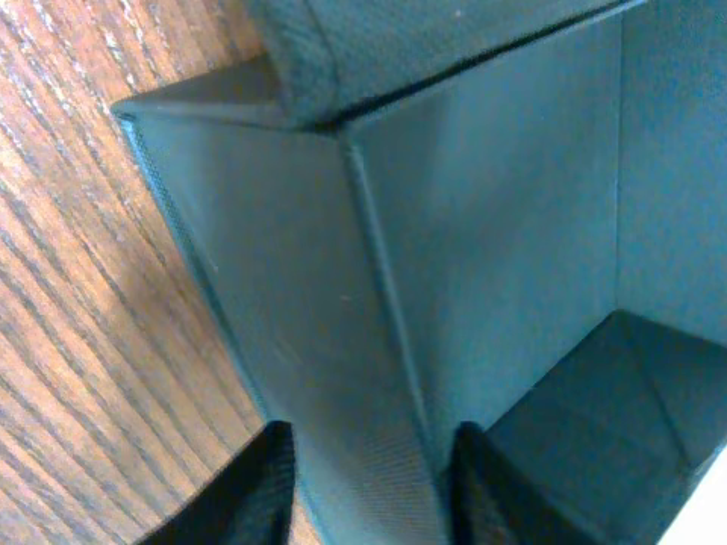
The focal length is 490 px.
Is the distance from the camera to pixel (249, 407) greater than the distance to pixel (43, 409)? yes
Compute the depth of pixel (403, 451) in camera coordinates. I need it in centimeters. 8.6
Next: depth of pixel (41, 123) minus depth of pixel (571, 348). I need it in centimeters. -13.4
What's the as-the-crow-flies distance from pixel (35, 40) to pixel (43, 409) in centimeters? 7.9
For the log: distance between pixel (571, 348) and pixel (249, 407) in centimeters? 15.7
